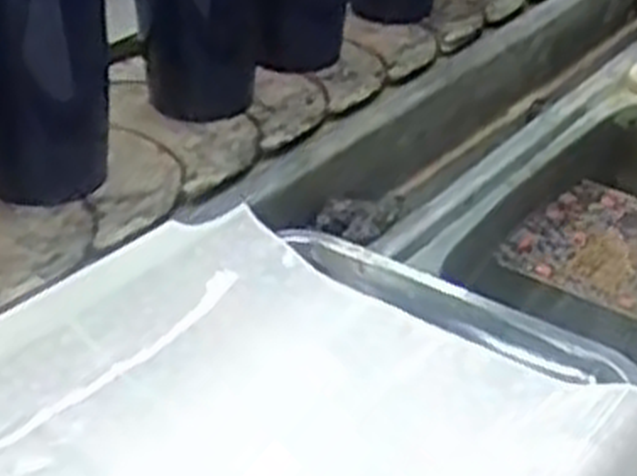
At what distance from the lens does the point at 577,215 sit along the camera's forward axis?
0.83 meters

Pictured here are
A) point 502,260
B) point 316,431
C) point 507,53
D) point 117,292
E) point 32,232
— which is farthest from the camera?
point 507,53

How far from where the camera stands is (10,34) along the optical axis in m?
0.67

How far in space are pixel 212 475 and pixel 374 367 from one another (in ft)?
0.36

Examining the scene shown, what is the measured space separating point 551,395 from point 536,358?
31mm

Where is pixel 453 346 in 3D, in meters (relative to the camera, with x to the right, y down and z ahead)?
(0.074, 0.059, 0.611)

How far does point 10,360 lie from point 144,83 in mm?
323

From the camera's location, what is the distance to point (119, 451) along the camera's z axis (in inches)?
21.45

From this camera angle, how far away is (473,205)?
787mm

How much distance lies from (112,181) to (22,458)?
0.24 meters

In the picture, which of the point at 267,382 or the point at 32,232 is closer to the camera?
the point at 267,382

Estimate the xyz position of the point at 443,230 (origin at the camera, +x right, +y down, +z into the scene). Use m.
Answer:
(0.084, -0.005, 0.758)

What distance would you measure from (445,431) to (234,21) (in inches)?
15.07

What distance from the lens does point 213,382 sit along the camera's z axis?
586 mm

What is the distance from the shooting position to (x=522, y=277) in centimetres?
76.4

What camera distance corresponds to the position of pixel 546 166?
84.2 cm

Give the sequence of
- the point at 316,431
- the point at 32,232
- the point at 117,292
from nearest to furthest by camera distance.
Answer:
the point at 316,431
the point at 117,292
the point at 32,232

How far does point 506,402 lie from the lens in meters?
0.56

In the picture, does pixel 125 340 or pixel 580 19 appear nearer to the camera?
pixel 125 340

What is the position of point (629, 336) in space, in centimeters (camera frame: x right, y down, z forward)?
(20.5, 6.5, 73.2)

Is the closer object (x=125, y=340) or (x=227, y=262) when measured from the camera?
(x=125, y=340)

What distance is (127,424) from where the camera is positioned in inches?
22.02

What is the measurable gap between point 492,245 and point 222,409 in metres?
0.29
